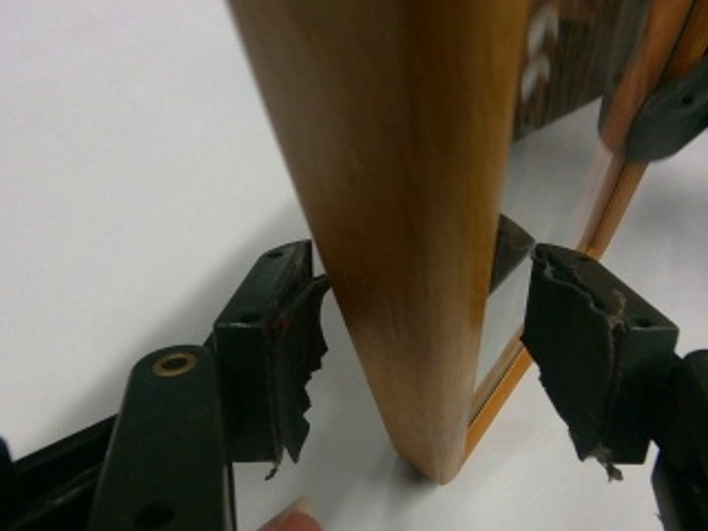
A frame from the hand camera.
| the spot at pixel (350, 483) distance to camera | 15.7 cm |
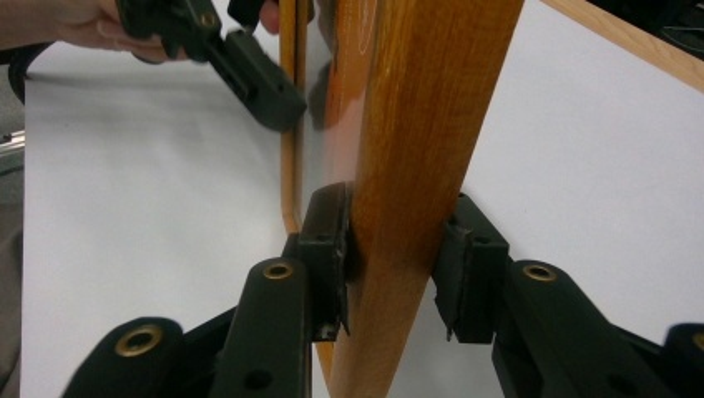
| the spot at pixel (638, 267) distance to camera | 20.6 cm |
